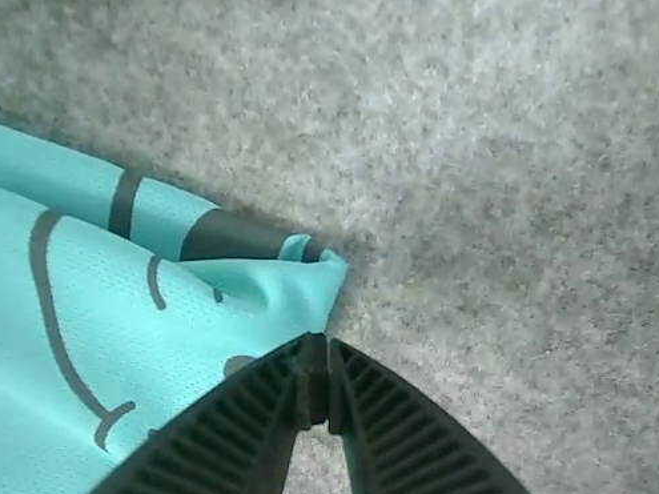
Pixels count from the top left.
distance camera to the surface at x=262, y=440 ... 0.094 m.
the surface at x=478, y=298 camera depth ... 0.154 m.
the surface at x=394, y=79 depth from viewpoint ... 0.142 m.
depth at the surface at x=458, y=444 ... 0.092 m.
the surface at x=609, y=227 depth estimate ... 0.148 m.
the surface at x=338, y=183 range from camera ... 0.148 m.
